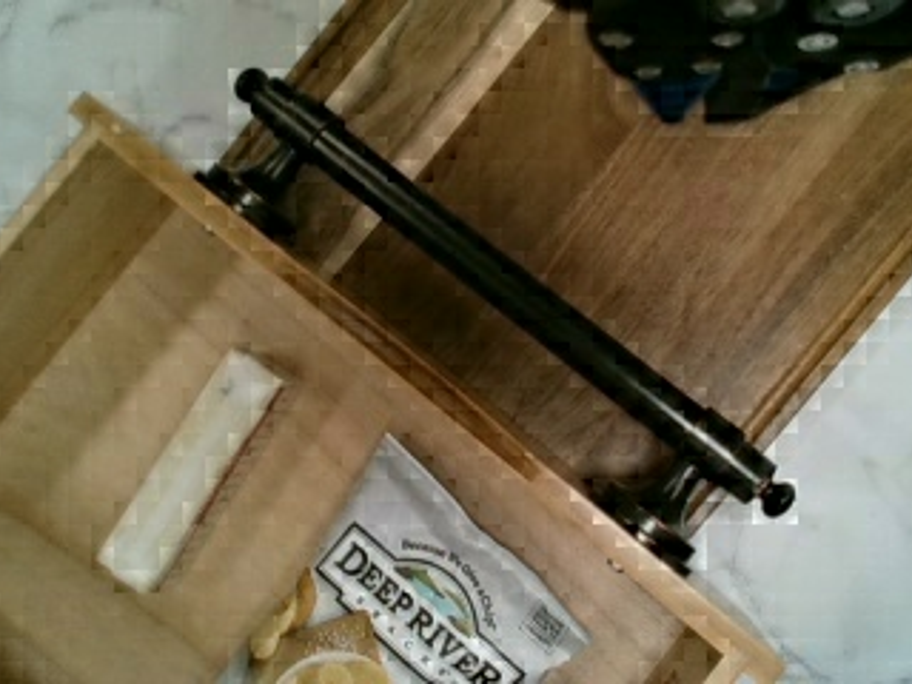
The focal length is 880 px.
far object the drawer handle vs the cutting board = cutting board
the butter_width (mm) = 31
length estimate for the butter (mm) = 118
